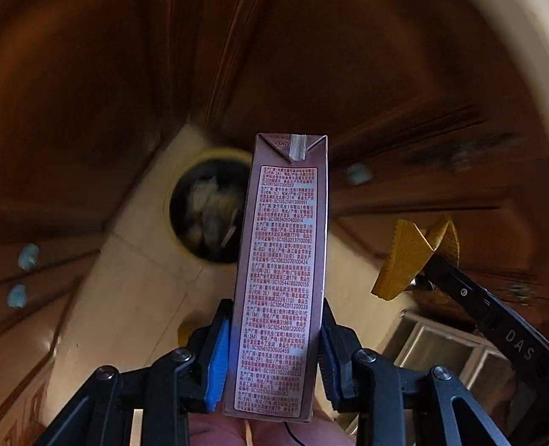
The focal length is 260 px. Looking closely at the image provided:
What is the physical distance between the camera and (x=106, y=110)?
24.2 centimetres

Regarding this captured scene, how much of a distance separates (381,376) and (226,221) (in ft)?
2.009

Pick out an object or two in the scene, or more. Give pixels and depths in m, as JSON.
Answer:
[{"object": "trash bin", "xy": [208, 212], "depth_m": 0.632}, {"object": "wooden cabinets", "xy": [81, 82], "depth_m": 0.161}, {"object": "milk carton", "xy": [281, 276], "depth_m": 0.096}]

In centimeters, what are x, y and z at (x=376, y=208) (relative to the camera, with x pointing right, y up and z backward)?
(20.8, 3.2, -50.6)

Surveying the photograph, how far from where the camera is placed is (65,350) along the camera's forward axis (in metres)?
0.526

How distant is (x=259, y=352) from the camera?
8.8 cm

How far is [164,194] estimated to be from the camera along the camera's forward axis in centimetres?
64.3

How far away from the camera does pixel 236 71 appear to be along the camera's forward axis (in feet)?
1.212

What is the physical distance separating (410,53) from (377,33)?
0.116 feet

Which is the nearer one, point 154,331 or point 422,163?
point 422,163

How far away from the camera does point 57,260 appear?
337 mm

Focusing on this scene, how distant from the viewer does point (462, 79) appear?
0.160 meters

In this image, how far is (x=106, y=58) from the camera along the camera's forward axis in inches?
6.68

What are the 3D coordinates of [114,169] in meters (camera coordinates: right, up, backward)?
(-0.288, 0.102, -0.403)

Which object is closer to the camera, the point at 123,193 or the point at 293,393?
the point at 293,393

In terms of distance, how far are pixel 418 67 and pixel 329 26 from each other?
97 mm

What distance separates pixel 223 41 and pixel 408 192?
0.364 meters

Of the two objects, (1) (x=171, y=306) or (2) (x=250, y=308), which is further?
(1) (x=171, y=306)
